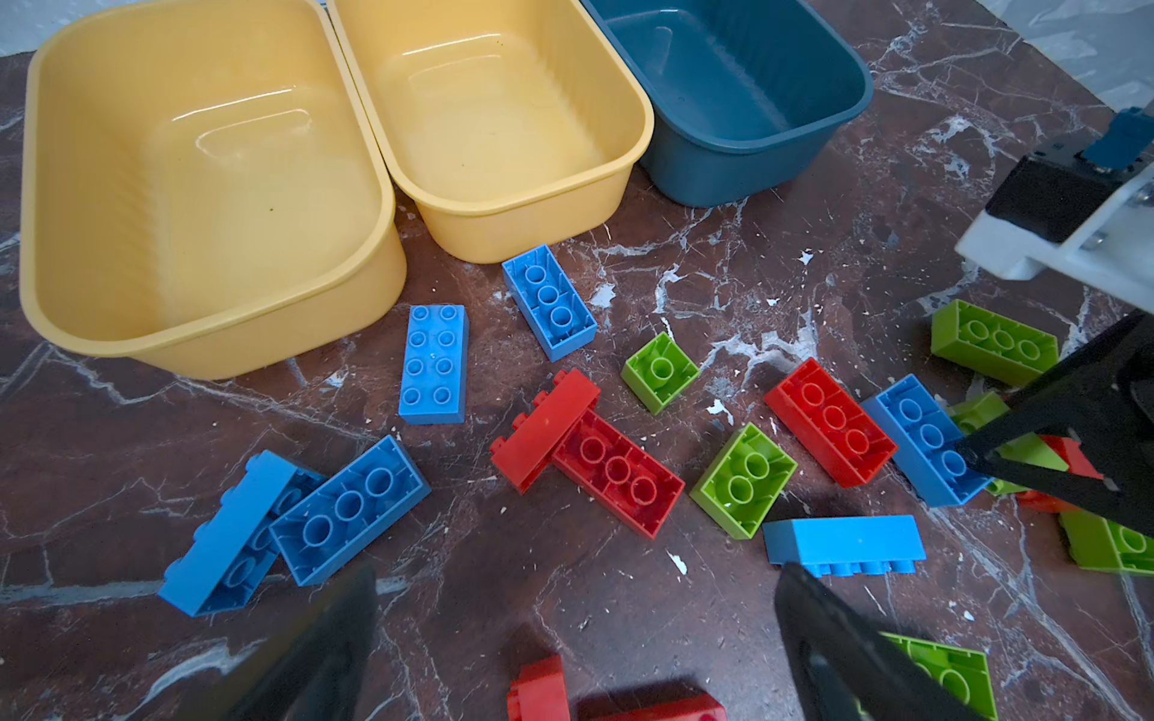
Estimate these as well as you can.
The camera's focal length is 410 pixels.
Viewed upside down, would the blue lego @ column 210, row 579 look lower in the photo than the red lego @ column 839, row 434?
no

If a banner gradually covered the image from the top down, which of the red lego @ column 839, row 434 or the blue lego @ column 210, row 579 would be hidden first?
the red lego

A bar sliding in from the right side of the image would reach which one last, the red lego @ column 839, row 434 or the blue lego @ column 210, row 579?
the blue lego

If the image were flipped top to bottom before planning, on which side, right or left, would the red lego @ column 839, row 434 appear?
right

